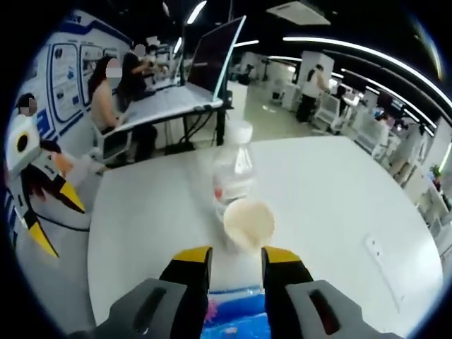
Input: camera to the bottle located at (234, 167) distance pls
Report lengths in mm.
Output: 177
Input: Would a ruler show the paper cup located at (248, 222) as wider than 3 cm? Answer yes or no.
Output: Yes
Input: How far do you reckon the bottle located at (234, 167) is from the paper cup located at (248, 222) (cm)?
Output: 7.3
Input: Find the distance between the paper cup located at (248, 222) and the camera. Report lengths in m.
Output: 0.186
